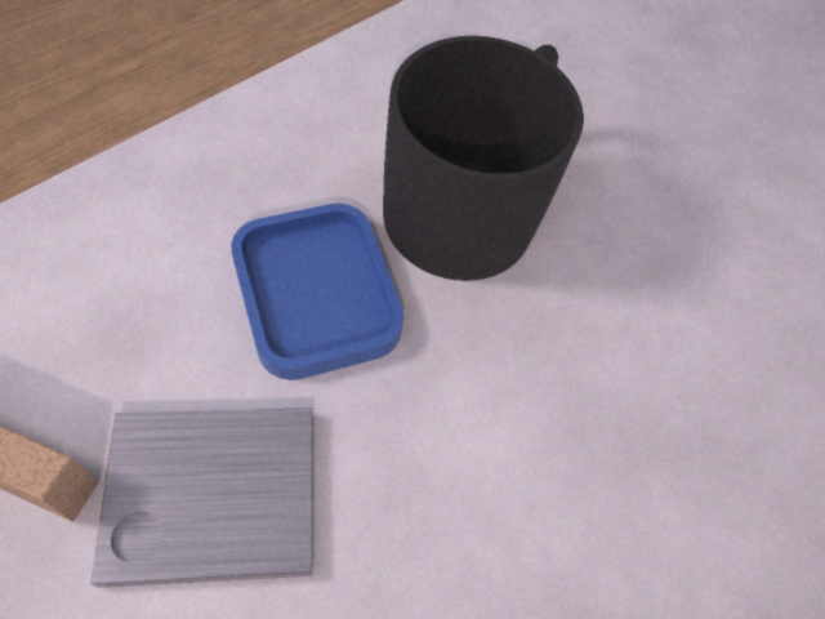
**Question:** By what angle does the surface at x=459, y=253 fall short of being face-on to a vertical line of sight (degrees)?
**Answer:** 88

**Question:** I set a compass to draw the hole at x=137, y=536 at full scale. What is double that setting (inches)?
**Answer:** 0.8

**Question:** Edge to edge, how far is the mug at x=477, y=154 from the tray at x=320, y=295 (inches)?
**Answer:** 0.4

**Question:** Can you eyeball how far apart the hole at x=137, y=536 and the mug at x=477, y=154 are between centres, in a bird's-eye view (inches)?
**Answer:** 8.6

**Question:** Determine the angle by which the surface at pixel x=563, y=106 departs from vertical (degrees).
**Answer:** 0

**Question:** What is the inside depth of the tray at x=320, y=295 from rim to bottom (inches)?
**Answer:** 0.3

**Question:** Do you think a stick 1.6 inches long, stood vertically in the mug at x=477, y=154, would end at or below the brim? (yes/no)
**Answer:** Yes

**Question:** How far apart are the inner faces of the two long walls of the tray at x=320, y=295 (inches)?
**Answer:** 2.4

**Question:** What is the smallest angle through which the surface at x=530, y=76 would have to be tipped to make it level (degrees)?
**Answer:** 90

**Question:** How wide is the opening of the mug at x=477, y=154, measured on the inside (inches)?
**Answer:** 3.1

